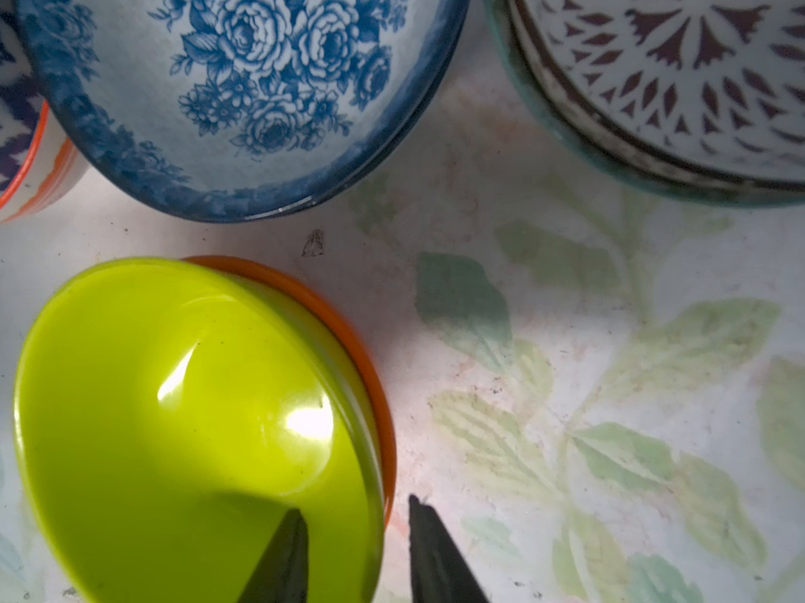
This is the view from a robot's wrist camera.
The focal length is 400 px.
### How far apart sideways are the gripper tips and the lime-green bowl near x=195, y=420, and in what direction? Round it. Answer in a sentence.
The left-right offset of the lime-green bowl near x=195, y=420 with respect to the end effector is 5 centimetres to the left.

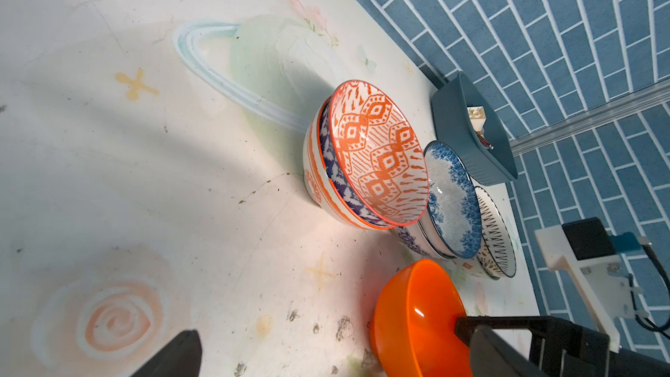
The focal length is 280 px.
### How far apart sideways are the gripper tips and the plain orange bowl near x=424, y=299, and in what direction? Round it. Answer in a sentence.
The left-right offset of the plain orange bowl near x=424, y=299 with respect to the end effector is 9 centimetres to the right.

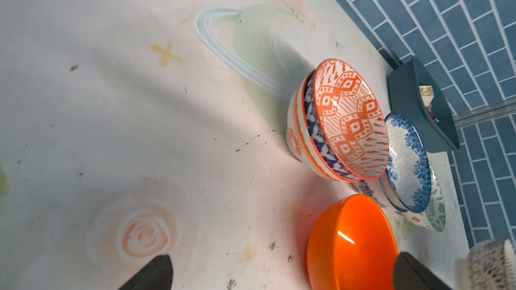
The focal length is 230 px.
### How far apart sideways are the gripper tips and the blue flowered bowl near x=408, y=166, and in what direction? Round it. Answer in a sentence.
The left-right offset of the blue flowered bowl near x=408, y=166 with respect to the end effector is 18 centimetres to the right.

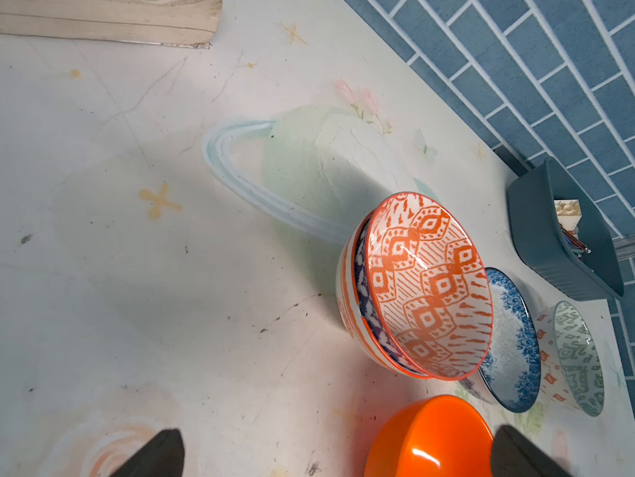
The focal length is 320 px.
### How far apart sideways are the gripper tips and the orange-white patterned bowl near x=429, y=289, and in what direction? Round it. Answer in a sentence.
The left-right offset of the orange-white patterned bowl near x=429, y=289 with respect to the end effector is 8 centimetres to the right.

